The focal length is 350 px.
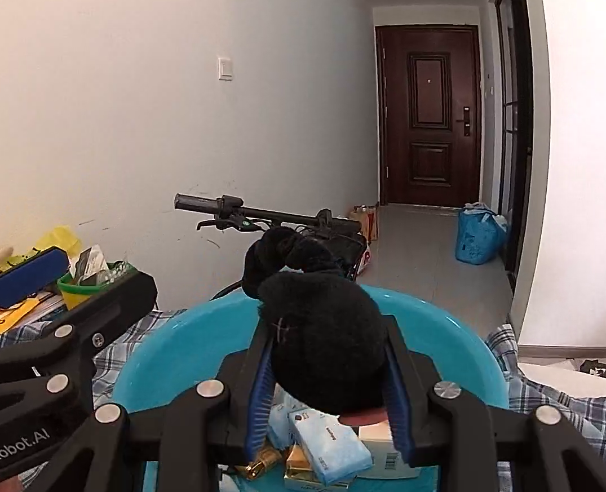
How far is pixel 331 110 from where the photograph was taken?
2383 mm

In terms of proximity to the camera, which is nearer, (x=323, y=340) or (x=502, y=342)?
(x=323, y=340)

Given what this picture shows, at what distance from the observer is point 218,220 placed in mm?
738

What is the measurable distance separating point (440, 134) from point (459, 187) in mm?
659

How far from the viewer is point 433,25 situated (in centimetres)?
313.0

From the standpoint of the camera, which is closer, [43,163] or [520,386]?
[520,386]

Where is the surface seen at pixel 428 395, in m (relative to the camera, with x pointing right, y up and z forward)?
(0.029, -0.036, 0.073)

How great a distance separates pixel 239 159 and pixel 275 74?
1.782 feet

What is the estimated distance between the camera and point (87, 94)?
2.341ft

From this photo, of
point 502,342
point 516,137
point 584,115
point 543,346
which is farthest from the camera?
point 516,137

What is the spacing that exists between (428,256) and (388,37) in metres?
2.618

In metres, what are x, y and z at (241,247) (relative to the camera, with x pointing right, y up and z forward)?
(-0.270, -0.006, 1.513)

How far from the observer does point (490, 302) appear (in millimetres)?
1868

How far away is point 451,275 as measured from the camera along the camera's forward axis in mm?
2262

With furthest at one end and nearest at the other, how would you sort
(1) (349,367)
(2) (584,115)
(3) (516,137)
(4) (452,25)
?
(4) (452,25) > (3) (516,137) > (2) (584,115) > (1) (349,367)

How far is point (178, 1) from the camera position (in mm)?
910

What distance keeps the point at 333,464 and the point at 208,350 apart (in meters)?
0.210

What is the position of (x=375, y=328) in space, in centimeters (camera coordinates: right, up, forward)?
(2.1, -2.4, 9.8)

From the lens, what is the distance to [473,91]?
3.231 m

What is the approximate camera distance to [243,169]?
57.76 inches

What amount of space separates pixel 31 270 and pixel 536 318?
169.6 cm

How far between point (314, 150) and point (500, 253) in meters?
1.655

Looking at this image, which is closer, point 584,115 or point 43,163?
point 43,163
